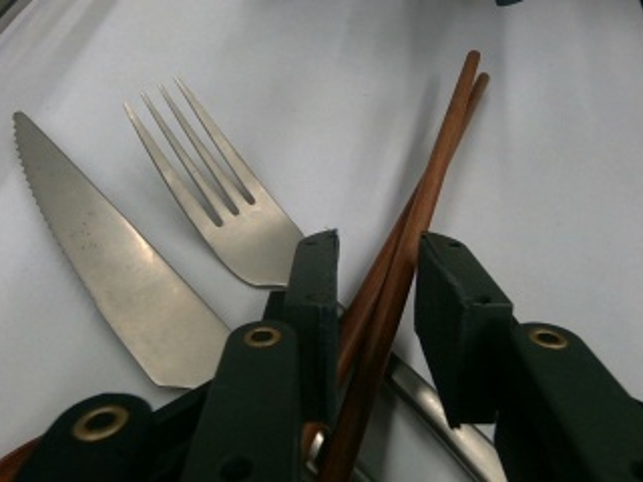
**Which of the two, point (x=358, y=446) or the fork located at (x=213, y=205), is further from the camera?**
The fork located at (x=213, y=205)

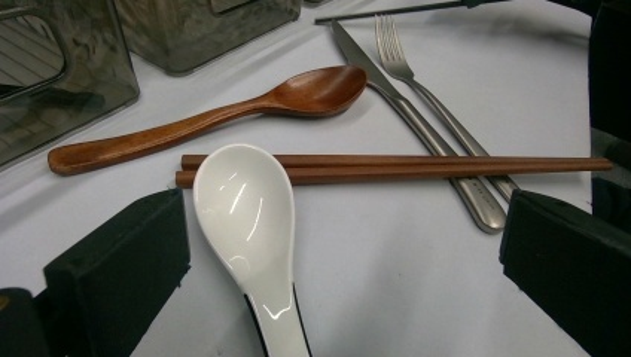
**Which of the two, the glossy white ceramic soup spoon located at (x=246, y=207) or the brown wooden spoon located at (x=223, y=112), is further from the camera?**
The brown wooden spoon

